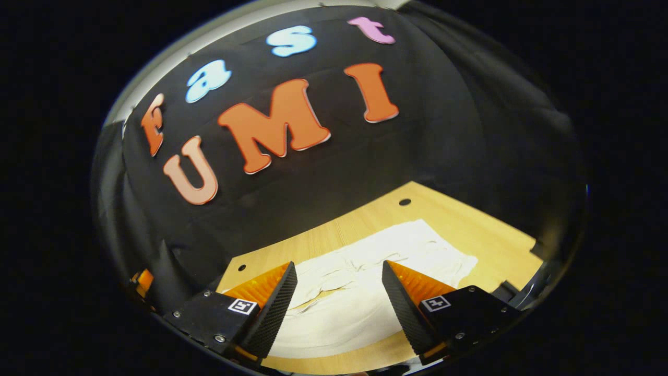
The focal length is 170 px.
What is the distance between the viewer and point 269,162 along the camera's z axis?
0.602 m

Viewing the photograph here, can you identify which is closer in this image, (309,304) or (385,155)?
(309,304)

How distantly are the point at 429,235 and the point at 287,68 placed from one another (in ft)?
2.719

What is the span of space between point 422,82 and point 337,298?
100.7cm

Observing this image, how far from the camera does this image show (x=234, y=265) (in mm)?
693

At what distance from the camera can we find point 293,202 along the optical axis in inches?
27.62

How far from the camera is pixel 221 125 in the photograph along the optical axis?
487mm

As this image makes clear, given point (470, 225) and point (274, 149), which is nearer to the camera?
point (470, 225)

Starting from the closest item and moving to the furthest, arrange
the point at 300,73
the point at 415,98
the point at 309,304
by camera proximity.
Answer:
the point at 309,304
the point at 300,73
the point at 415,98

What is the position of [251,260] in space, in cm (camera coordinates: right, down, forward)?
(-41.5, 38.6, 68.9)

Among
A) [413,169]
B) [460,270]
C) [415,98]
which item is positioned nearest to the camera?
[460,270]

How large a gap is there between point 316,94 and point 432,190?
0.685 meters

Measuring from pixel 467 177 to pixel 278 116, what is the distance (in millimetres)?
934

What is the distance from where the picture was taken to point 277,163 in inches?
24.22

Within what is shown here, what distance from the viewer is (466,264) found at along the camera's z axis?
0.897ft

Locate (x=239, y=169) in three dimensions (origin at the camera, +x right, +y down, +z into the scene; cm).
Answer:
(-38.0, -10.0, 58.4)

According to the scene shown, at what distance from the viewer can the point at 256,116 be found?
0.511 meters

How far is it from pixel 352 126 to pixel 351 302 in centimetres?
67.3

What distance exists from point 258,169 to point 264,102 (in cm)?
29.9

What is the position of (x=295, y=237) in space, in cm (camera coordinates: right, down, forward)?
(-19.0, 24.8, 76.4)

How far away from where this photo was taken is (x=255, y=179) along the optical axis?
0.618 metres

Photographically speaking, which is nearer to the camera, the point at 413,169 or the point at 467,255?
the point at 467,255

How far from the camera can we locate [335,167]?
68.3 centimetres
